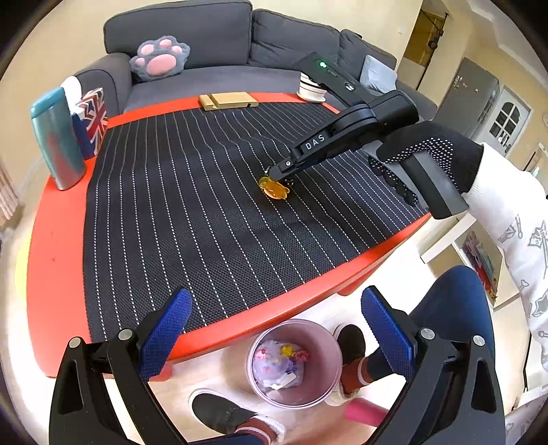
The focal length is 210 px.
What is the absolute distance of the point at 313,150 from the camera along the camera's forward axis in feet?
0.57

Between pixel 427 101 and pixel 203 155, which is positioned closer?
pixel 203 155

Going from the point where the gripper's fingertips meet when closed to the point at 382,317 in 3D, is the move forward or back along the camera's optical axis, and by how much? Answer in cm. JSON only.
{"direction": "back", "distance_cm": 4.6}

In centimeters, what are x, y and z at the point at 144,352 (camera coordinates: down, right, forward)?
(4.7, -5.2, 6.0)

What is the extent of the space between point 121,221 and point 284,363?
535mm

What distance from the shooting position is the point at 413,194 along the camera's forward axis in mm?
177

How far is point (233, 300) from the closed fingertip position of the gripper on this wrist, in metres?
0.07

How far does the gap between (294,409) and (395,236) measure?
37.9cm

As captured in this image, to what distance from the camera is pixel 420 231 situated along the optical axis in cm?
102.6

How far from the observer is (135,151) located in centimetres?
27.2

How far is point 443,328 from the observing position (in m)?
0.25

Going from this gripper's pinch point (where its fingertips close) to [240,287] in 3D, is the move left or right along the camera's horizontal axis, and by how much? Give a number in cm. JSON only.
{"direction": "left", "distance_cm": 3.2}

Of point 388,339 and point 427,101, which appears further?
point 427,101

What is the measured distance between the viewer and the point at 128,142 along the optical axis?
28.4cm

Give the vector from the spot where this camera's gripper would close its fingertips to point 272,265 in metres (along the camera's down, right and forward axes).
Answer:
(-0.002, -0.004, 0.075)

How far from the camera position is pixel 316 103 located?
53.8 centimetres

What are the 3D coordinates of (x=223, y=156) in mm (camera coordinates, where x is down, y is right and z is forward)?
(-110, -77, 286)

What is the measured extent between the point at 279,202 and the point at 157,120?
32.4cm

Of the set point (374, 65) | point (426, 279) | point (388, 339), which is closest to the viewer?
point (388, 339)

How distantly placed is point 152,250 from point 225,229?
0.270 feet

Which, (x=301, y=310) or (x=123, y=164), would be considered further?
(x=123, y=164)

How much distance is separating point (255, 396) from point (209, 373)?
0.15 metres

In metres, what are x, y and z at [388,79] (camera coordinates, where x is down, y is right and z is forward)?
(-1.262, 0.931, 1.221)

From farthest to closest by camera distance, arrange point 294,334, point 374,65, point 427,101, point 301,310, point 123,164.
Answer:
point 427,101, point 374,65, point 294,334, point 123,164, point 301,310

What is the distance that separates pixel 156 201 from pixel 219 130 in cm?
19.2

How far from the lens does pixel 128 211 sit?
0.21 metres

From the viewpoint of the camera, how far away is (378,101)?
0.438 feet
